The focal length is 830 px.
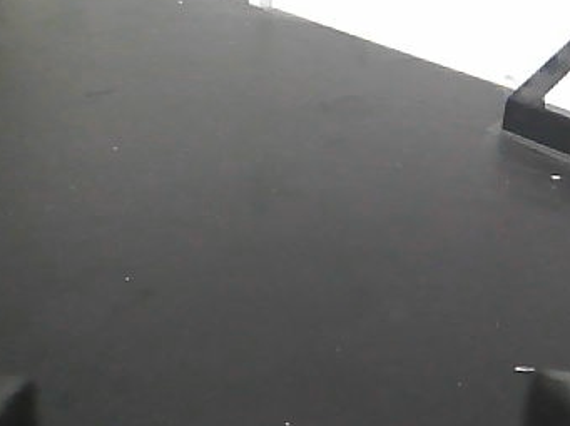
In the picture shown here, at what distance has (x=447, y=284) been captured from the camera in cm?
38.0

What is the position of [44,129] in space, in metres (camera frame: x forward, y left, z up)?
(0.543, 0.159, 0.055)

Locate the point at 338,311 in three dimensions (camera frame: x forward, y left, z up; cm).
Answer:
(35.4, -2.3, -4.3)

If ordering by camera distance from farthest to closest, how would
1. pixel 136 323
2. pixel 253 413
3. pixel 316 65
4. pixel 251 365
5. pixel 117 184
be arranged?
pixel 316 65
pixel 117 184
pixel 136 323
pixel 251 365
pixel 253 413

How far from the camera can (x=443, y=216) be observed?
0.448 meters

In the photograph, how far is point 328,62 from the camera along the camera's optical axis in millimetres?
728

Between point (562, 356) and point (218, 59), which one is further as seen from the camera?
point (218, 59)

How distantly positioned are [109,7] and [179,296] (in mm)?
602

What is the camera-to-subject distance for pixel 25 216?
1.385ft

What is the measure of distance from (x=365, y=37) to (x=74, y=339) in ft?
1.886

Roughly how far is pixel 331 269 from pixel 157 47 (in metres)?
0.424

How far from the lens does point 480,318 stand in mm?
354

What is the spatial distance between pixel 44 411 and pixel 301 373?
0.094 metres

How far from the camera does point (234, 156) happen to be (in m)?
0.517

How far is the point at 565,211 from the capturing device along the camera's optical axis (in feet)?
1.515

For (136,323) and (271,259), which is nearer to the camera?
(136,323)

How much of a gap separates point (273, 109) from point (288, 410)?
1.144ft

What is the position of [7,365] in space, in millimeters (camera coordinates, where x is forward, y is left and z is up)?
(307, 104, -57)

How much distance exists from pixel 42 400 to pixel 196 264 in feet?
0.375

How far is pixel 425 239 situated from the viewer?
1.383 ft

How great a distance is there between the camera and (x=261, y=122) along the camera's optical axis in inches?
22.65

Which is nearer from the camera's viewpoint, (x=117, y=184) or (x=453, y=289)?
(x=453, y=289)

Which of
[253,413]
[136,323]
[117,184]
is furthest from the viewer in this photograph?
[117,184]
